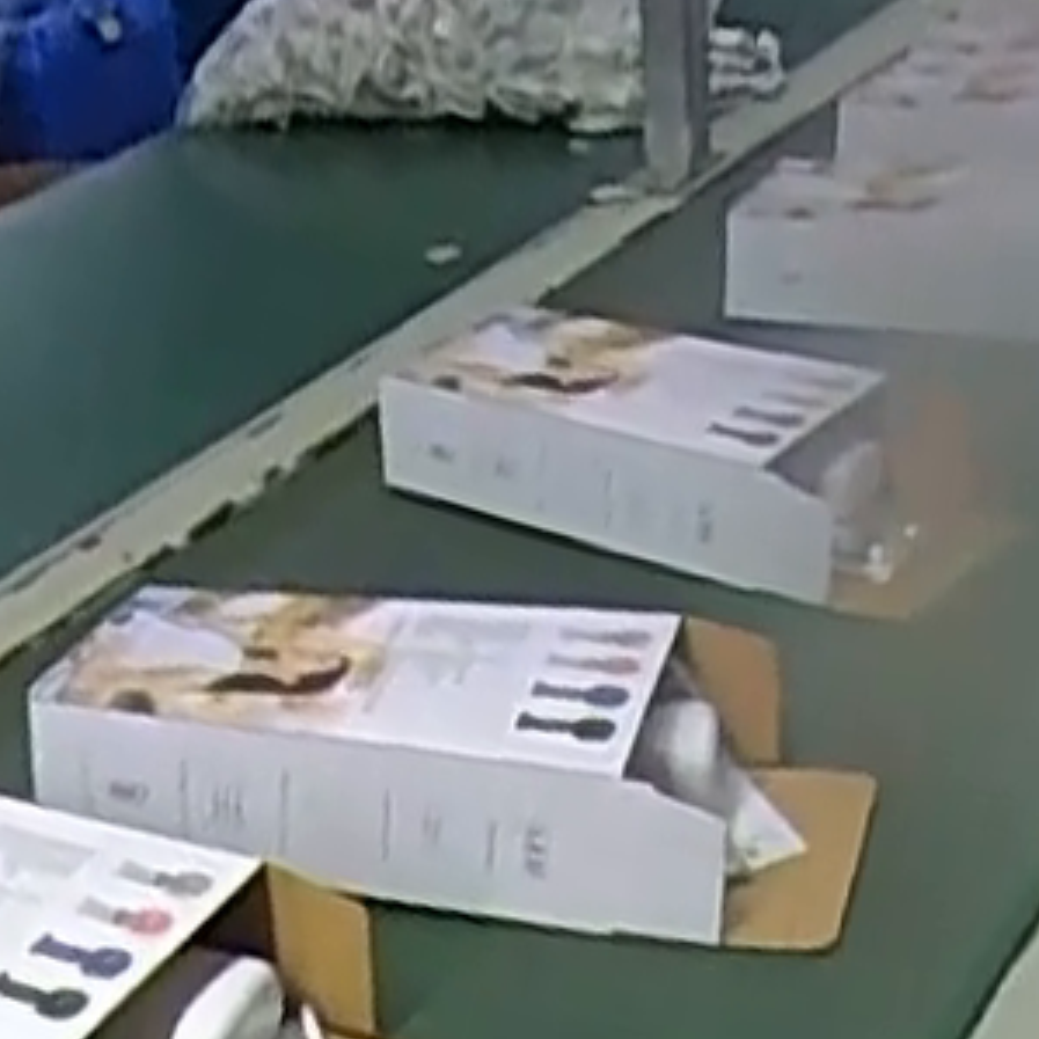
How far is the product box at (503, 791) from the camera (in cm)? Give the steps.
Endpoints: (25, 712), (870, 797)
Physical span ≈ 27.2 cm
Span in the image = √((870 - 25)² + (797 - 712)²) = 849 px
Focal length ≈ 2220 px
Depth = focal length × physical span / span in the image = 2220 × 27.2 / 849 = 71.1 cm
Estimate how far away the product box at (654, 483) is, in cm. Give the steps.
Endpoints: (378, 393), (1003, 518)
Physical span ≈ 26.1 cm
Span in the image = √((1003 - 378)² + (518 - 393)²) = 637 px
Depth = focal length × physical span / span in the image = 2220 × 26.1 / 637 = 91.0 cm
